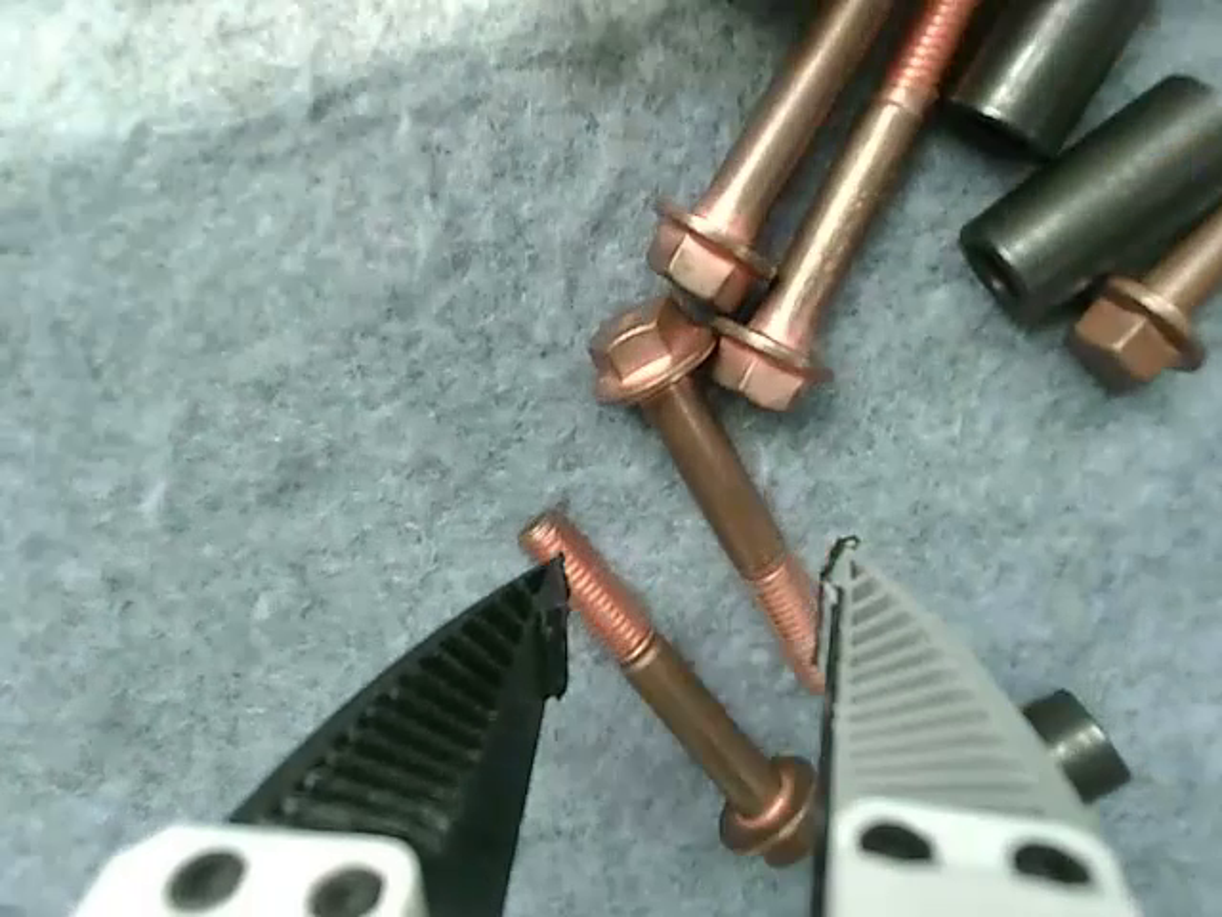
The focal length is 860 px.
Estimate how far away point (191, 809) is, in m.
0.163
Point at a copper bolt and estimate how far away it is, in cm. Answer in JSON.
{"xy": [701, 253], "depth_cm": 12.1}
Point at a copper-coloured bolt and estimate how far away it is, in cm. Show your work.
Pixel: (770, 793)
Edges: (587, 539), (803, 857)
Apparent span = √((803 − 587)² + (857 − 539)²) = 384 px
Actual span ≈ 6.5 cm
Depth = focal length × actual span ÷ apparent span = 860 × 6.5 ÷ 384 = 14.6 cm
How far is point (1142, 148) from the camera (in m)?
0.117
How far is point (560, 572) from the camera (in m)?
0.131
